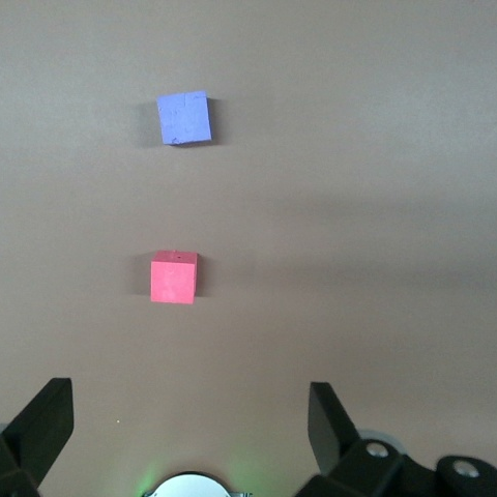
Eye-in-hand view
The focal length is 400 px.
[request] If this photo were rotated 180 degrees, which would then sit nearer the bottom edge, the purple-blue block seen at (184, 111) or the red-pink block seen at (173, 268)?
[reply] the purple-blue block
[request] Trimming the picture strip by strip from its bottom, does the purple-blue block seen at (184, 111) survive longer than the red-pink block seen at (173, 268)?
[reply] yes
